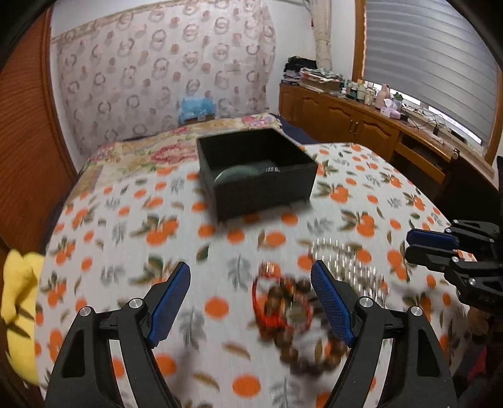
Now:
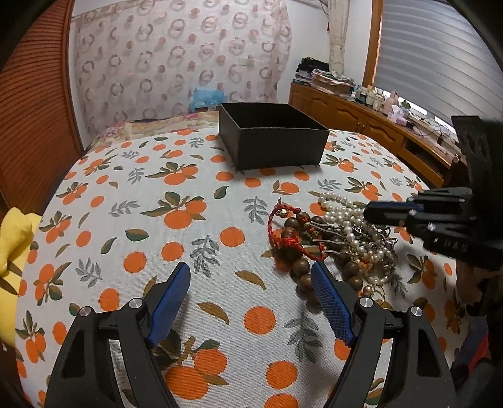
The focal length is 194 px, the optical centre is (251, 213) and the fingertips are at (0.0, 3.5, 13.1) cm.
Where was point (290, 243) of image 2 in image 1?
[273, 324]
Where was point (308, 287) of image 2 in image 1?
[290, 358]
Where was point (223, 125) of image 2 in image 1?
[203, 163]
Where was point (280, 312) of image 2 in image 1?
[265, 377]
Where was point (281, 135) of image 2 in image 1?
[262, 181]
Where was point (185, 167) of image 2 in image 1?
[166, 221]
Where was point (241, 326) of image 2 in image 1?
[230, 391]
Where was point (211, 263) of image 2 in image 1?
[199, 335]
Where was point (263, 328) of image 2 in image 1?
[249, 391]
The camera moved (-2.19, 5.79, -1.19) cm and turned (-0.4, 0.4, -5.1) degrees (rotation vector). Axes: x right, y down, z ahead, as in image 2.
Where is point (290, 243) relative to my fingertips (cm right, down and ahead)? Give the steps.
In image 1: (273, 324)
Lens distortion: too large to triangulate
Depth by eye ≈ 13.5 cm
Right of the camera = (x - centre x) · depth / focal length = (290 - 251) · 13.5 / 194 = 2.7 cm
Down from the camera = (y - centre y) · depth / focal length = (243 - 213) · 13.5 / 194 = 2.1 cm
Offset = (right, down, depth) - fingertips = (2.7, 2.1, 13.5) - (0.0, 3.5, 13.1) = (2.7, -1.4, 0.4) cm
Between the fingers? maybe
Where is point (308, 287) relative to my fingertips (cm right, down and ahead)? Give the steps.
In image 1: (290, 358)
Lens distortion: too large to triangulate
Depth by eye ≈ 12.8 cm
Right of the camera ≈ 4.1 cm
Down from the camera ≈ 5.3 cm
Offset = (right, down, depth) - fingertips = (4.1, 5.3, 12.8) - (0.0, 3.5, 13.1) = (4.1, 1.8, -0.3) cm
Between the fingers? maybe
